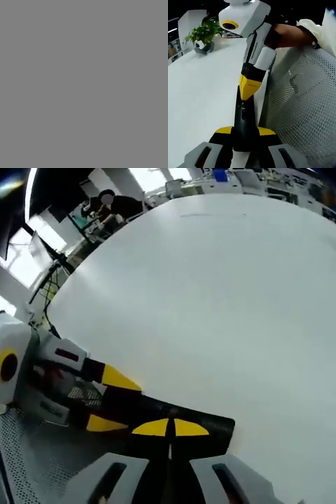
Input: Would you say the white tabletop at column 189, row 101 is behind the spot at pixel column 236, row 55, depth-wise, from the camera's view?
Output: no
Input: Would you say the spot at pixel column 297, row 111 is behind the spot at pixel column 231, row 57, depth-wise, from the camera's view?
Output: no
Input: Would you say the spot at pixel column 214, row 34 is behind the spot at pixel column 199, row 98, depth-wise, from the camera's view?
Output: yes
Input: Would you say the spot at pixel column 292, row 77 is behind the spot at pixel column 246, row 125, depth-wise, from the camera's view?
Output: yes
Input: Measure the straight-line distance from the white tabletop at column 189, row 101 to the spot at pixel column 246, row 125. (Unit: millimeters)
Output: Estimated: 174 mm.
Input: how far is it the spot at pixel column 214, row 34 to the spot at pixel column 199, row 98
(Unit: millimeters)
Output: About 566 mm, straight-line.
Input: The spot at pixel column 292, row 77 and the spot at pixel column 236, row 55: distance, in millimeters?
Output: roughly 328 mm
